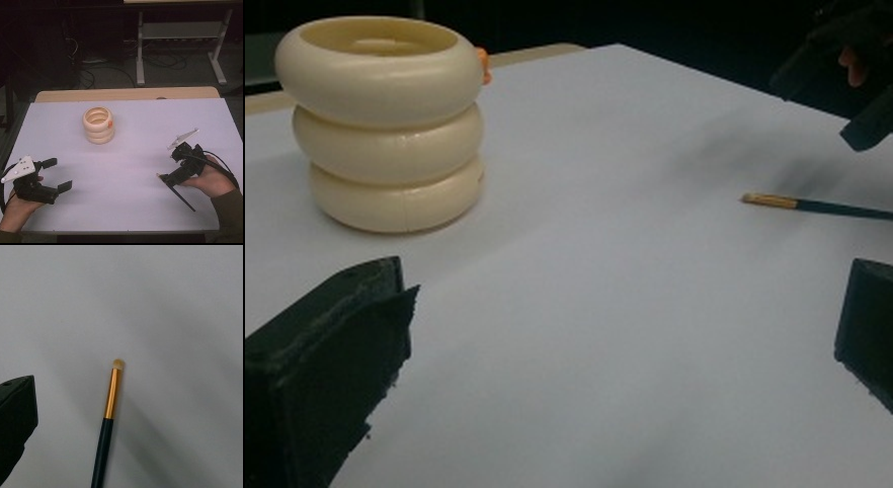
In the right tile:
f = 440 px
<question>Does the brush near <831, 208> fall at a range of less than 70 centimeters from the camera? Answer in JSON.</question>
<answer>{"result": true}</answer>
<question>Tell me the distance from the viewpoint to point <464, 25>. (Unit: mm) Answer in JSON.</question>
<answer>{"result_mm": 1892}</answer>
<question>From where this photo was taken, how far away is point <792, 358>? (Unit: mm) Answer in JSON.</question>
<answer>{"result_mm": 227}</answer>
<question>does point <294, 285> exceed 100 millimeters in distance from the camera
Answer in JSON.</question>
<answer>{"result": true}</answer>
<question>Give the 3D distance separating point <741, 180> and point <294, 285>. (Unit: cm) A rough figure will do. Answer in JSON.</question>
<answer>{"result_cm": 33}</answer>
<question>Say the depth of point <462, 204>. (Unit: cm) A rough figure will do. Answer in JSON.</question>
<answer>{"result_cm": 28}</answer>
